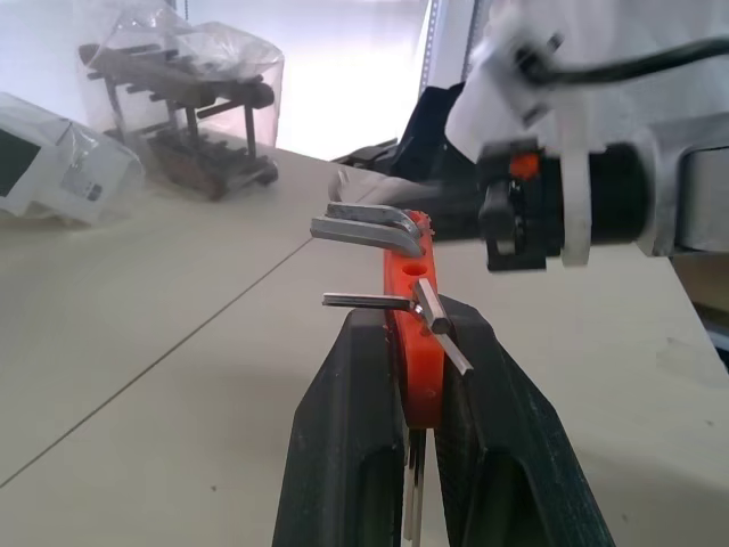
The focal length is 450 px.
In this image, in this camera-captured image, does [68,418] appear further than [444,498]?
Yes

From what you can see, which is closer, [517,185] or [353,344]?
[353,344]

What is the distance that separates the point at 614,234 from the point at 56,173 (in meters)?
0.41

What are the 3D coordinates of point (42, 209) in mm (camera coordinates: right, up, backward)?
(-266, 57, -371)

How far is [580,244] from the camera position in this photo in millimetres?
185

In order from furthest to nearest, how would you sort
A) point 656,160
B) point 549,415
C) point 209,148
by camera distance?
point 209,148, point 656,160, point 549,415

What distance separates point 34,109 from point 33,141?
0.04 meters

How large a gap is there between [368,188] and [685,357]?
16.01 inches

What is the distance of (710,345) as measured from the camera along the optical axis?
0.39m

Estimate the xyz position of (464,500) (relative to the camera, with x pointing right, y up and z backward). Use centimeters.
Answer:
(1.4, -3.1, -6.3)

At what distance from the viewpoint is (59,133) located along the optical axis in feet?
1.20

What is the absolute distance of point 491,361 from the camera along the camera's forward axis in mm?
70

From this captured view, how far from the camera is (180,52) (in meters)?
0.46

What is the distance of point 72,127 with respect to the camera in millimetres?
374

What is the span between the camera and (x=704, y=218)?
17.4 centimetres

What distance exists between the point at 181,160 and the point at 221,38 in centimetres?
13.9

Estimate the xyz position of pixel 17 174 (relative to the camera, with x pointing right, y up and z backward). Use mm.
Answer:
(-265, 79, -343)

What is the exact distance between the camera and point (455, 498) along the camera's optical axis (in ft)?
0.22

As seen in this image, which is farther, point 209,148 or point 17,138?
point 209,148

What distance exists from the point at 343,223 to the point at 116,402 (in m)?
0.22

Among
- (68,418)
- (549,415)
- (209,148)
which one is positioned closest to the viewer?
(549,415)

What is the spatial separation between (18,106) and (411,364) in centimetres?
41.8

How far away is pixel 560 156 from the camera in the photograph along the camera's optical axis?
17.8cm
